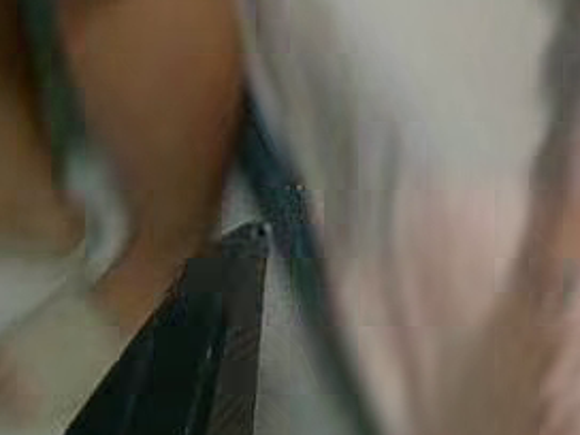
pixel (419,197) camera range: 45 cm
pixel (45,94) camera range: 80 cm
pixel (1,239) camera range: 86 cm
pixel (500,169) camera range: 43 cm
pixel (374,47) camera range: 48 cm
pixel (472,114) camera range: 45 cm
